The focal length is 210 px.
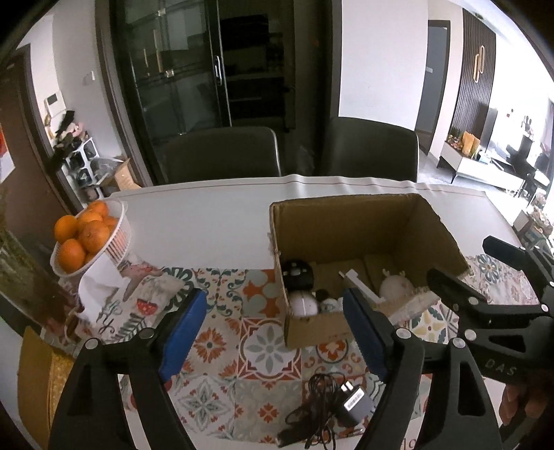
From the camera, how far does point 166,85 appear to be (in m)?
1.056

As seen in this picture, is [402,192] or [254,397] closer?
[254,397]

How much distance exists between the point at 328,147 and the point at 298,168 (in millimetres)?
1050

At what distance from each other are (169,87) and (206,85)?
0.916 ft

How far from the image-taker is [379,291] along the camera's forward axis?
310 millimetres

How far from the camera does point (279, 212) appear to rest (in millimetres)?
271

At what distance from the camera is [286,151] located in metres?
1.633

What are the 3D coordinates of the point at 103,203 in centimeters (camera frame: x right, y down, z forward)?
(-46.4, -8.7, 43.6)

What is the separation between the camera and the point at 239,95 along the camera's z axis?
1.375m

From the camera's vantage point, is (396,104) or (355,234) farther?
(396,104)

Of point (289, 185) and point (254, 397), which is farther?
point (289, 185)

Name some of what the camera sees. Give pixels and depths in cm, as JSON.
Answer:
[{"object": "white table", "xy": [207, 222], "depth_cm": 47.3}, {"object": "white ball", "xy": [304, 305], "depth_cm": 29.3}, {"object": "folded patterned cloth", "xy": [138, 294], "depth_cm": 28.4}, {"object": "open cardboard box", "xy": [349, 225], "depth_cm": 30.3}]

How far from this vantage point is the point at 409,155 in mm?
654

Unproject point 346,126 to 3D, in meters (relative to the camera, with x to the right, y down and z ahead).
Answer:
(0.253, -0.381, 0.649)

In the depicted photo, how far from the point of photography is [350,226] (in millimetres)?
305

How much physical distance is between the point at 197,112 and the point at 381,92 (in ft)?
4.084

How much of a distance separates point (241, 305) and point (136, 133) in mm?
1675

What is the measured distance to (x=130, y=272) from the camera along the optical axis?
30.3 cm
